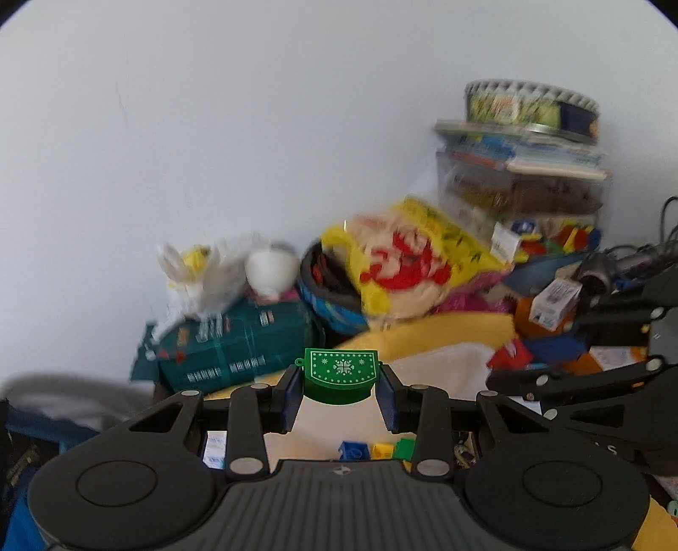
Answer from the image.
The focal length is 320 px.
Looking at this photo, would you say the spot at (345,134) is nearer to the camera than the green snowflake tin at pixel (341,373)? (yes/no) no
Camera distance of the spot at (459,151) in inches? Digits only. 20.7
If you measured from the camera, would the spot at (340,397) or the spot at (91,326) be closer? spot at (340,397)
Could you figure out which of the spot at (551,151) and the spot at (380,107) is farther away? spot at (380,107)
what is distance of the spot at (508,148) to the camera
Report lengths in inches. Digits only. 14.5
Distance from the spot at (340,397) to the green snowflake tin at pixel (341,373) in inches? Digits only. 0.5
